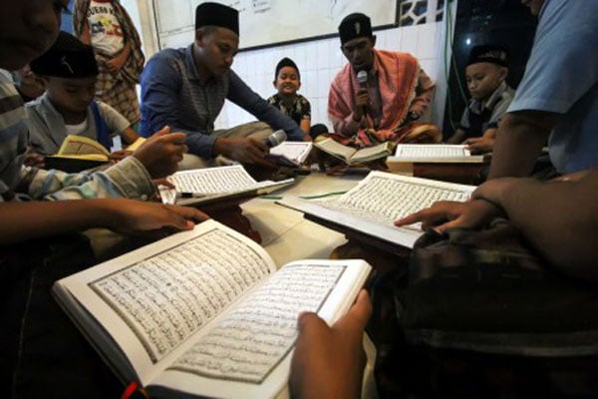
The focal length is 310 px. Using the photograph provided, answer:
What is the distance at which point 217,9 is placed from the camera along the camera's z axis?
46.4 inches

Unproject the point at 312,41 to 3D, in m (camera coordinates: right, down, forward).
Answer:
(0.10, -1.13, 2.19)

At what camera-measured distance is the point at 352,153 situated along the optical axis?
1258mm

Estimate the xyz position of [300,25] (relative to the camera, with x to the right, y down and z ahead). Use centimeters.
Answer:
(1, -123, 217)

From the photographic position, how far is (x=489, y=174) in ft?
2.02

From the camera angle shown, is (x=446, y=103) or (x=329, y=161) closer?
(x=329, y=161)

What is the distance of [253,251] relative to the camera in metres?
0.47

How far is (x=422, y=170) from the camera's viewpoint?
0.92 m

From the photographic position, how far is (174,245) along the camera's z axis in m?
0.45

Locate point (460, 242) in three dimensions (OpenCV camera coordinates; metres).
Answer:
(0.18, 0.05, 0.34)

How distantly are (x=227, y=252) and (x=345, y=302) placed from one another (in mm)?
203

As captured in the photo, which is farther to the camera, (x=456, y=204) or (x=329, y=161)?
(x=329, y=161)

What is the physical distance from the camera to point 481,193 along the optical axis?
44 cm

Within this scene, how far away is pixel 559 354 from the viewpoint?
0.22m

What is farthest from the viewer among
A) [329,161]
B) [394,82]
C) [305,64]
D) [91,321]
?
[305,64]

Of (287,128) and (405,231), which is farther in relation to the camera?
(287,128)

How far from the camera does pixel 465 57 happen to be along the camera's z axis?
1.74m

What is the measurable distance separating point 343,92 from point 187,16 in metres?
1.65

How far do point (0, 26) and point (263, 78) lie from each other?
230 cm

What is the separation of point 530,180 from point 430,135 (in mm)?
1090

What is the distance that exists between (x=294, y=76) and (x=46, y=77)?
4.58ft

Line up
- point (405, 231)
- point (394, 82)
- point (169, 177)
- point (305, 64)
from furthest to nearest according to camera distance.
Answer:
point (305, 64), point (394, 82), point (169, 177), point (405, 231)

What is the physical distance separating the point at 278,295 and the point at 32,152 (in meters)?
1.11
